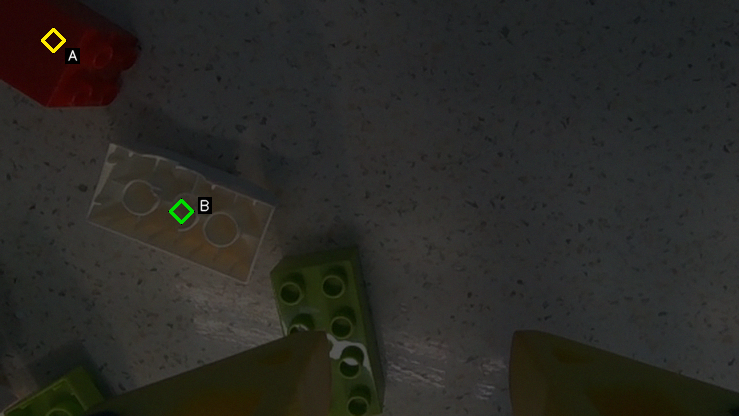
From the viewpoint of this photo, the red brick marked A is 0.17 m away.
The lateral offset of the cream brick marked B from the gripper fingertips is 0.09 m to the left.
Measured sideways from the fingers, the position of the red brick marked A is 0.12 m to the left.
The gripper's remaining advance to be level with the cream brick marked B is 0.09 m.
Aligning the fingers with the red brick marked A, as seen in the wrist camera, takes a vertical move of 0.03 m up.
